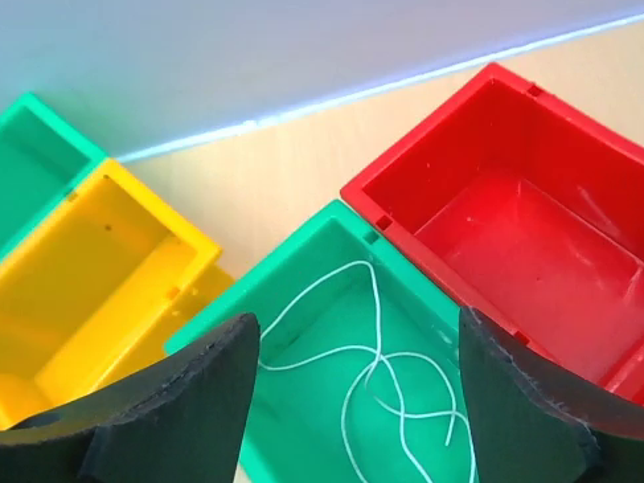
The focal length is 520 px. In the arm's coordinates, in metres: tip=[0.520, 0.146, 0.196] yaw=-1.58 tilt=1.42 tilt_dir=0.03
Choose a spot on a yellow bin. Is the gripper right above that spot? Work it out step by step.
Yellow bin: pixel (80, 308)
Spot straight below the gripper: (441, 439)
Offset right in the image ≈ -0.245 m
Offset up in the image ≈ 0.096 m
Image right, in the arm's axes = (cos(yaw), sin(yaw)) = (cos(-1.58), sin(-1.58)) = (-0.009, -1.000)
Image up, in the arm's axes = (-sin(yaw), cos(yaw)) = (1.000, -0.009)
Move = offset right × image right + offset up × image up = -0.245 × (-0.009, -1.000) + 0.096 × (1.000, -0.009) = (0.098, 0.244) m
New position = tip + move = (0.520, 0.146) + (0.098, 0.244) = (0.618, 0.390) m
Length of the move = √(0.098² + 0.244²) = 0.263 m
Lined up (within 0.02 m)? 0.263 ≥ 0.02, so no
